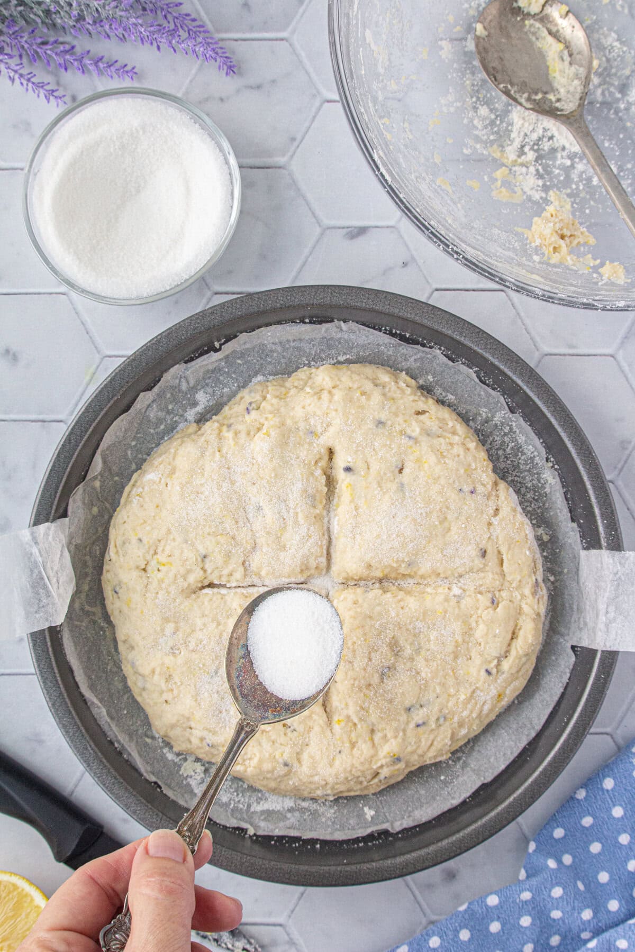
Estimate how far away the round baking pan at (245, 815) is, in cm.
53.2
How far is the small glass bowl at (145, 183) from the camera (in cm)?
54.7
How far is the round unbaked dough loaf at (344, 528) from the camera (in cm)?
51.7
